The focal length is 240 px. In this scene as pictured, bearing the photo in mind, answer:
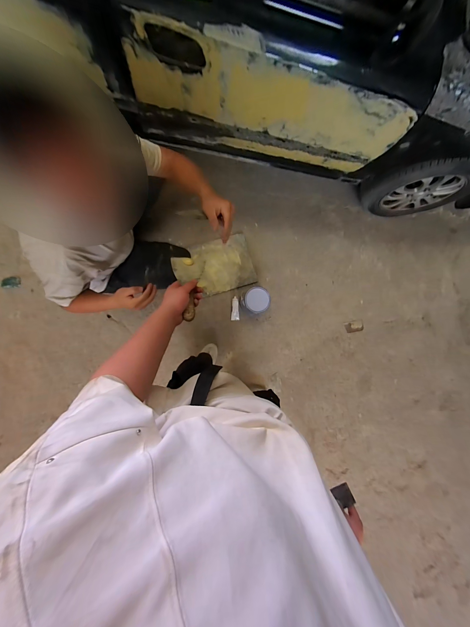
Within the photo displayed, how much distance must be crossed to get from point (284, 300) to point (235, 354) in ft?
1.585

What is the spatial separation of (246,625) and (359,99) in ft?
4.308

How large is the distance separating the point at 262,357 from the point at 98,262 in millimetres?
1083

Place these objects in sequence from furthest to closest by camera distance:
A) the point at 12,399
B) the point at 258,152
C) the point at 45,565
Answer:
the point at 12,399 > the point at 258,152 > the point at 45,565

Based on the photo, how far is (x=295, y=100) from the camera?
934mm

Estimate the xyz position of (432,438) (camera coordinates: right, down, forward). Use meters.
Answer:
(1.385, 0.875, 1.693)

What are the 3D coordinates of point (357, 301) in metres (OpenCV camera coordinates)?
(0.856, -0.081, 1.685)

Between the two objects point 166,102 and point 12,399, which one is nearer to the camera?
point 166,102

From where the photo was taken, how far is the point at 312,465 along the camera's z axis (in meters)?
0.349

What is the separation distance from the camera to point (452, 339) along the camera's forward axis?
1.796 meters

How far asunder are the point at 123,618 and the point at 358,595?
0.221 m

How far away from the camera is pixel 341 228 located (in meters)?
1.789

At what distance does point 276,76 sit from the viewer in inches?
33.45

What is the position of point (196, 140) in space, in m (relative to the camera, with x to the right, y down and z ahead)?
(-0.197, -0.878, 1.228)

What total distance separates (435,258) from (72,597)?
2.396 m

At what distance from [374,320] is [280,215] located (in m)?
0.995

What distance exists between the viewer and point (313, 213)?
5.457ft

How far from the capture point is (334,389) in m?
1.610

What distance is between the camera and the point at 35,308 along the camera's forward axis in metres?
1.452

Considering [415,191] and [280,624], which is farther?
[415,191]

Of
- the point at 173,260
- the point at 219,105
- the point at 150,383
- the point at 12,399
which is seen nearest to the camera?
the point at 150,383

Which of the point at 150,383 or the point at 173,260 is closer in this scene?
the point at 150,383

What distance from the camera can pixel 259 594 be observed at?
0.163 m
